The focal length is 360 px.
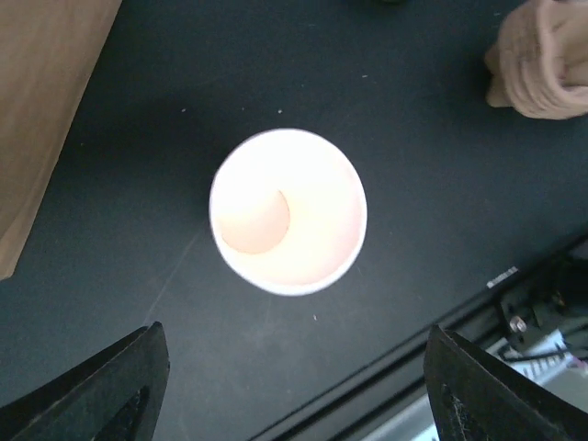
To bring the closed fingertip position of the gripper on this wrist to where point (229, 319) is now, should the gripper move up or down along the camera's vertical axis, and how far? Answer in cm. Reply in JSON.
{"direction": "down", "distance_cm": 4.5}

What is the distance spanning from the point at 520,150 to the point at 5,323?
49.6 centimetres

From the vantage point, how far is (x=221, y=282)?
11.46 inches

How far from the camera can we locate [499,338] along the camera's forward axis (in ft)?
1.256

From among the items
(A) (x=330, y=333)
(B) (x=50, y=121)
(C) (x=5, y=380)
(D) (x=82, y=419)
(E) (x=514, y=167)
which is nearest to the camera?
(D) (x=82, y=419)

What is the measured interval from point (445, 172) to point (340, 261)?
21.4 centimetres

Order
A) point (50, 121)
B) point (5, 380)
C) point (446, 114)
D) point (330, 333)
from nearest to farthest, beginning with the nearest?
point (50, 121)
point (5, 380)
point (330, 333)
point (446, 114)

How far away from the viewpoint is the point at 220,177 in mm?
183

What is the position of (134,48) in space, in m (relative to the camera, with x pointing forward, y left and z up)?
(0.272, 0.122, 0.133)

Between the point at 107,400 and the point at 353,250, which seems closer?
the point at 107,400

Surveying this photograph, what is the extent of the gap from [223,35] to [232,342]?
0.824ft

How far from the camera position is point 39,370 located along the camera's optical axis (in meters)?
0.250

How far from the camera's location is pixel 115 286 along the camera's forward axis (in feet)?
0.872

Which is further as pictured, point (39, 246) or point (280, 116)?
point (280, 116)

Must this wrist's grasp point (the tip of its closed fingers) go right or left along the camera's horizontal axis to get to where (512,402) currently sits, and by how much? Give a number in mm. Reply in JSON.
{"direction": "right", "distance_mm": 35}

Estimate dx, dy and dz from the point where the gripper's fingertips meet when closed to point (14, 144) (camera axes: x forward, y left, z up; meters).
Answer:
(0.062, 0.125, 0.068)

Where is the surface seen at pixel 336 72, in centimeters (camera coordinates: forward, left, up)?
(32.6, -3.8, 13.7)

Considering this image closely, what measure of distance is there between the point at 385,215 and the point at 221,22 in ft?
0.719

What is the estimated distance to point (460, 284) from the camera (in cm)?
36.7

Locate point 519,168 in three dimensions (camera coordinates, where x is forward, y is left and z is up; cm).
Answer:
(39.5, -24.8, 6.0)

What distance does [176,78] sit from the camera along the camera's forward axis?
0.923 feet

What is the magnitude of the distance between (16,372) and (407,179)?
34.9 centimetres

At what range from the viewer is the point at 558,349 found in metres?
0.409

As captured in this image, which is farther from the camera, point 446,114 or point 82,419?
point 446,114

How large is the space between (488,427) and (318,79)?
303 millimetres

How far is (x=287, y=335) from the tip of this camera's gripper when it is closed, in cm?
22.2

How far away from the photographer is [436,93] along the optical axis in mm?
360
